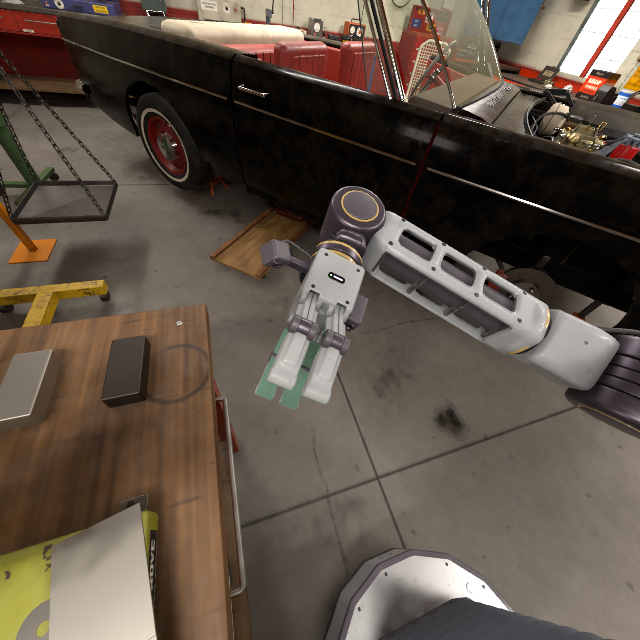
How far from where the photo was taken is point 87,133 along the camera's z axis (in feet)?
10.048

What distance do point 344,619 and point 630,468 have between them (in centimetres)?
161.3

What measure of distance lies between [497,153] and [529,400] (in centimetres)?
130.2

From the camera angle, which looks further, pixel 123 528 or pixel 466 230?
pixel 466 230

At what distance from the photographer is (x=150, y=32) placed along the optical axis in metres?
1.572

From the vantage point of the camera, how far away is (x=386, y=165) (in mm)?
1294

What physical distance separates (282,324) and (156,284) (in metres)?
0.867

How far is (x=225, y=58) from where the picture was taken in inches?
55.49

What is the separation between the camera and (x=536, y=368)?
0.352 meters

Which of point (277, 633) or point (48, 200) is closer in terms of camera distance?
point (277, 633)

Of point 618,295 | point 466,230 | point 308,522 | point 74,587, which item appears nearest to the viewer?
point 74,587

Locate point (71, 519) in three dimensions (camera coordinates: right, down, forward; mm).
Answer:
(-298, 239, 325)

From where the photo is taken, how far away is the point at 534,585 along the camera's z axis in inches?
40.19

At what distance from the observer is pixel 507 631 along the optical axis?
0.552 m

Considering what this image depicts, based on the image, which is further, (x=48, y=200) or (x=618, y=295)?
(x=48, y=200)

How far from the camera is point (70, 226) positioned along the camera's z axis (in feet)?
6.586

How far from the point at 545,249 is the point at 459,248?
1.449ft

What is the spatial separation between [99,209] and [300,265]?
1.841m

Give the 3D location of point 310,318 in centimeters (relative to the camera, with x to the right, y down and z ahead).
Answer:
(-0.8, -0.1, 23.2)

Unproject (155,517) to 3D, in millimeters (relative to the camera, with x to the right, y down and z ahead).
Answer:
(-197, 236, 324)

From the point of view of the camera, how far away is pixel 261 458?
1.181 m

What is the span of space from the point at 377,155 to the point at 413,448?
1403mm

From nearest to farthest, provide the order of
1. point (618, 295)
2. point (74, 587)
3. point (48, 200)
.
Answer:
point (74, 587) → point (618, 295) → point (48, 200)
